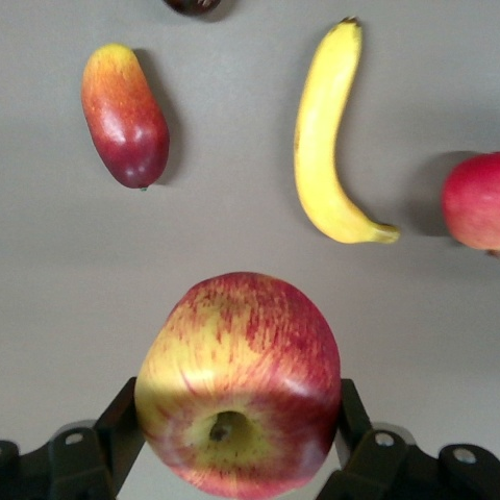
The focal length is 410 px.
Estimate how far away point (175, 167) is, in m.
0.400
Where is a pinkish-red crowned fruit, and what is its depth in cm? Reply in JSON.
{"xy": [495, 200], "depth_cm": 29.5}
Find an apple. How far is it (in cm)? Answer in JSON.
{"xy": [238, 385], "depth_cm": 11.6}
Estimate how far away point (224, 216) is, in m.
0.411
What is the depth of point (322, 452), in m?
0.130
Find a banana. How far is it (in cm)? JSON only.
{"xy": [328, 207], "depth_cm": 35.4}
